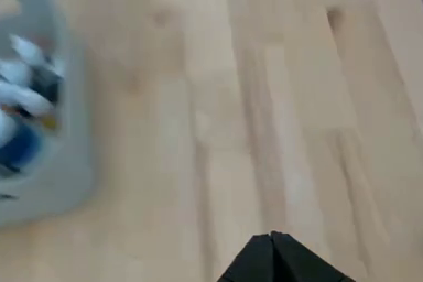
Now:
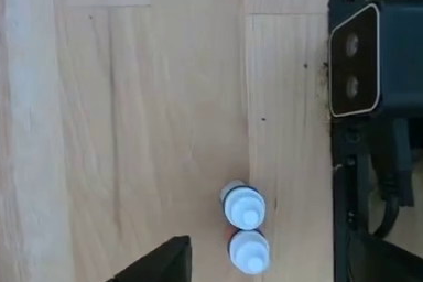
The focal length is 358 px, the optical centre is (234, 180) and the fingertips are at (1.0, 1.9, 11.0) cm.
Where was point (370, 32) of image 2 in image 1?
out of view
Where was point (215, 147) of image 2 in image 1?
[421, 202]
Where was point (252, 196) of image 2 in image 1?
out of view
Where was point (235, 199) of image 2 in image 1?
out of view
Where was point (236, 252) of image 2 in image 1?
out of view
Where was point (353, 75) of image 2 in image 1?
out of view
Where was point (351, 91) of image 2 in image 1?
out of view
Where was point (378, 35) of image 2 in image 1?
out of view
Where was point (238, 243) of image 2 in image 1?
out of view
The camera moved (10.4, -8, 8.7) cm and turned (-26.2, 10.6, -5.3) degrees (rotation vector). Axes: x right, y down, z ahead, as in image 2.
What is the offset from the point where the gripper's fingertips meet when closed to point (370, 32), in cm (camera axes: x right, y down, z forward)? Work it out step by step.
Same point in image 1: out of view, so can't triangulate
Depth by eye ≈ 13.9 cm
Right of the camera = (x − centre x) × depth / focal length = (370 − 234) × 13.9 / 358 = 5.3 cm
Down from the camera = (y − centre y) × depth / focal length = (32 − 180) × 13.9 / 358 = -5.7 cm
From the fingertips = (right, down, depth) − fingertips = (5.3, -5.7, 13.9) − (1.0, 1.9, 11.0) = (4.3, -7.6, 2.9) cm
If I closed now, would that point be between the fingertips? no
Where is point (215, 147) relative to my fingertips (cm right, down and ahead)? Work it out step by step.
Same point in image 1: (421, 202)
Lens distortion: small
With the camera's turn undone = (421, 202) rotated by (26.2, -10.6, 5.3) degrees = (357, 50)
Parallax in x = 357 − 215 = 142 px
Pixels from centre = 357 − 234 = 123 px
Depth = (focal length × move right − pixels from centre × move ahead) / parallax = (358 × 10.4 − 123 × 8.7) / 142 = (3723.2 − 1070.1) / 142 = 2653.1 / 142 = 18.7 cm
Right of the camera = (x − centre x) × depth / focal length = (215 − 234) × 18.7 / 358 = -1.0 cm
Down from the camera = (y − centre y) × depth / focal length = (147 − 180) × 18.7 / 358 = -1.7 cm
From the fingertips = (right, down, depth) − fingertips = (-1.0, -1.7, 18.7) − (1.0, 1.9, 11.0) = (-2.0, -3.6, 7.7) cm
If I closed now, would that point be between the fingertips? no
